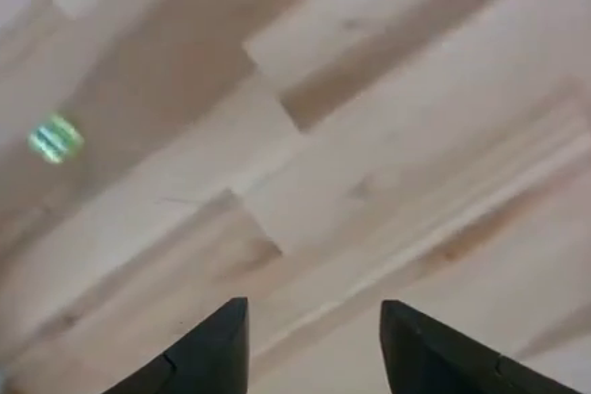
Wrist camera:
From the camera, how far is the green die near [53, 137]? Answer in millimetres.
Estimated at 182 mm.
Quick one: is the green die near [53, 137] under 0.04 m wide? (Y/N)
Y.
